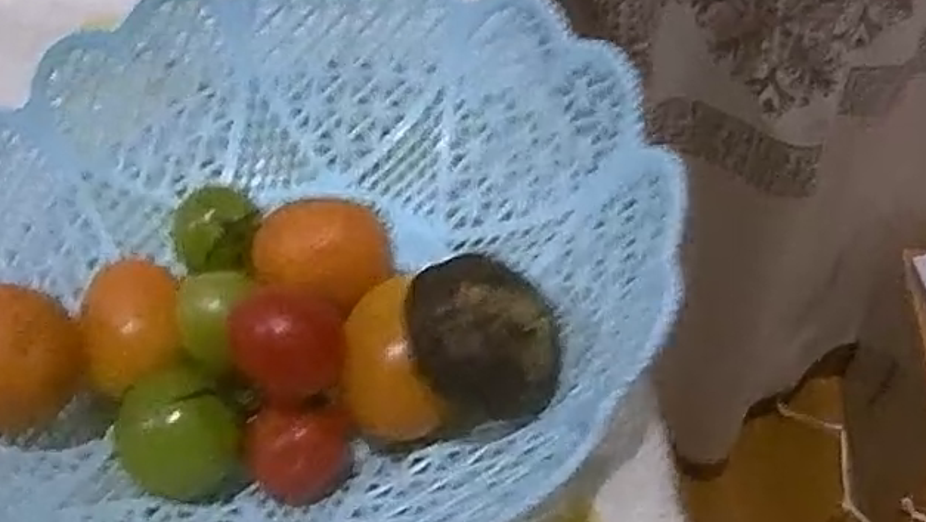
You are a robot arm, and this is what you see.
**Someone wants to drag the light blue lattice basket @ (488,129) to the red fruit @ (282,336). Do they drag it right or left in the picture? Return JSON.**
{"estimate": "left"}

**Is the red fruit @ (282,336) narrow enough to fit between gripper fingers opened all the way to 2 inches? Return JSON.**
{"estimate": true}

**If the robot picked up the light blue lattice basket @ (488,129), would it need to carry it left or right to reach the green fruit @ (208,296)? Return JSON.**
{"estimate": "left"}

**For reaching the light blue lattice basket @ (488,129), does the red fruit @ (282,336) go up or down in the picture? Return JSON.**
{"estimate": "up"}

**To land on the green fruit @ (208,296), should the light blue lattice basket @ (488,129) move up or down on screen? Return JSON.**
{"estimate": "down"}

